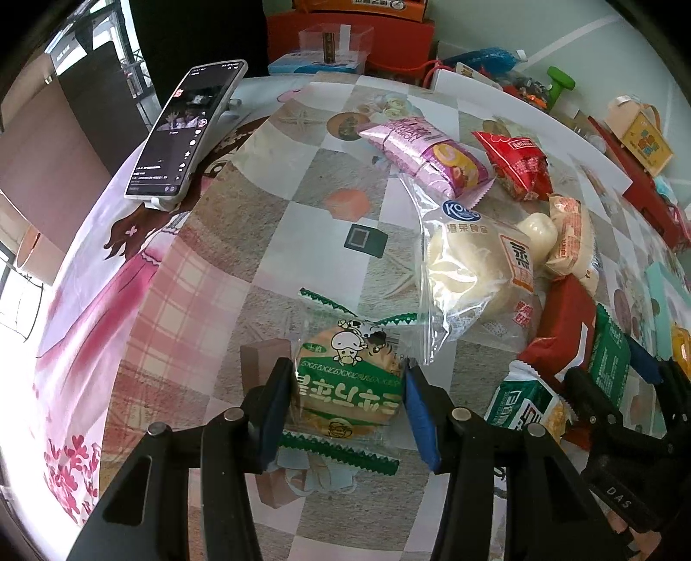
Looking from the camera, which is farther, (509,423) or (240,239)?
(240,239)

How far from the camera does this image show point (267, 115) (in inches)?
8.68

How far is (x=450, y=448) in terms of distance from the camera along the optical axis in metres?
0.065

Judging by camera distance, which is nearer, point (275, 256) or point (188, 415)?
point (188, 415)

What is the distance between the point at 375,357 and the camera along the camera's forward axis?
10.7cm

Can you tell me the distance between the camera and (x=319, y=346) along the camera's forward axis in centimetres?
10.9

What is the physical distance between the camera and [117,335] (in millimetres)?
129

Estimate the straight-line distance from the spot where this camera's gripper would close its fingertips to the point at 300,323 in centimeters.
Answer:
3.3

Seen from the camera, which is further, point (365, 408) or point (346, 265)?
point (346, 265)

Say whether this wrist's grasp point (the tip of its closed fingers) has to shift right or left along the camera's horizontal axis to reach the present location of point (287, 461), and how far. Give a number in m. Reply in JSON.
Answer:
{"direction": "left", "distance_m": 0.029}

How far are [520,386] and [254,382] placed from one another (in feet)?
0.459

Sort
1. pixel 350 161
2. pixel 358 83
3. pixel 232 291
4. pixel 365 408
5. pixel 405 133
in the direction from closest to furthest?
pixel 365 408 < pixel 232 291 < pixel 405 133 < pixel 350 161 < pixel 358 83

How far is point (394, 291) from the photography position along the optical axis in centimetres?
15.1

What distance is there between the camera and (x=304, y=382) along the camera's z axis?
103mm

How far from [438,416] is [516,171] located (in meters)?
0.183

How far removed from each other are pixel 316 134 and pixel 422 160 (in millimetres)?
101

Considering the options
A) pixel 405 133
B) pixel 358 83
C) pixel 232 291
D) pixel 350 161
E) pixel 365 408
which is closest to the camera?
pixel 365 408

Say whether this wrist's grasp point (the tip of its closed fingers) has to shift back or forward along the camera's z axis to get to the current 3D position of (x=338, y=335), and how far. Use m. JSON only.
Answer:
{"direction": "back", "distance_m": 0.019}

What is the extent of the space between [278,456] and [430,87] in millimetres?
442

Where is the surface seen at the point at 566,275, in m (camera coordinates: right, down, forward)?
(0.157, -0.015, 0.138)

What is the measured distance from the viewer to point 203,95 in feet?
0.543

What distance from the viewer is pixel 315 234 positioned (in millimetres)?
162

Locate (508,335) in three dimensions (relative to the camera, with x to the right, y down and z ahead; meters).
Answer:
(0.104, 0.024, 0.144)

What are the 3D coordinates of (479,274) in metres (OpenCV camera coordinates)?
(0.053, -0.009, 0.095)

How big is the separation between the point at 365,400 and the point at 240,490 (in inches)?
2.48

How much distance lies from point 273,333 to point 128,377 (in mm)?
80

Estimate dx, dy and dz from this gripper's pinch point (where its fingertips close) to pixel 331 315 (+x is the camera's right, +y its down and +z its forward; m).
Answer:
(-0.006, -0.026, -0.002)
